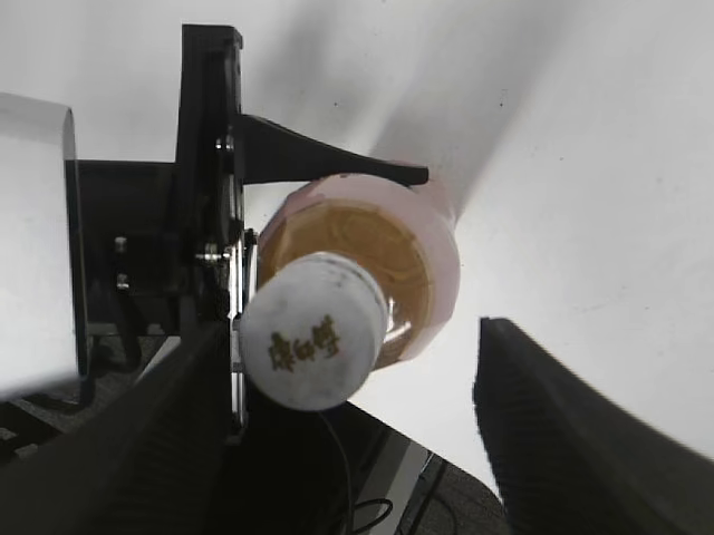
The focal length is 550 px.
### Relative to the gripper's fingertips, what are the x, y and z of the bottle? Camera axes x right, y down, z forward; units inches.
(0.3, -1.0, 1.0)

